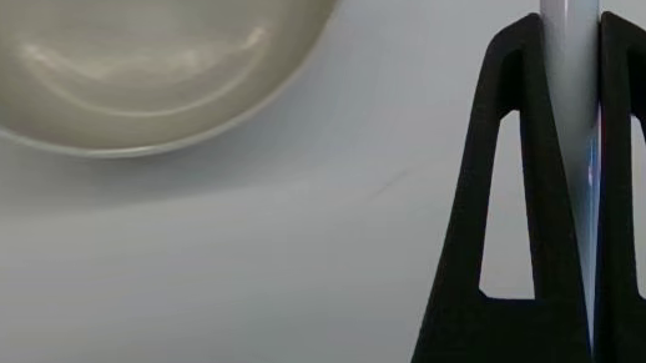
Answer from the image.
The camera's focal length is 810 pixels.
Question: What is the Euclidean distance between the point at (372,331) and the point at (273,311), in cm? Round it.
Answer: 3 centimeters

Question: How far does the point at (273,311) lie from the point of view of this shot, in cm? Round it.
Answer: 25 centimeters

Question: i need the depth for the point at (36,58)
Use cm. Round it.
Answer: 24 centimeters

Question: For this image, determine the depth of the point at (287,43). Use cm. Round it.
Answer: 24 centimeters

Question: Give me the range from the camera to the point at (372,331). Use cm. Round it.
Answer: 26 centimeters

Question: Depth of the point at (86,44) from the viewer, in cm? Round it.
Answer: 25 centimeters

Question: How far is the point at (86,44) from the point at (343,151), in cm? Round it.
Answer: 8 centimeters

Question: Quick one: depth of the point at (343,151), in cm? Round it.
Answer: 26 centimeters

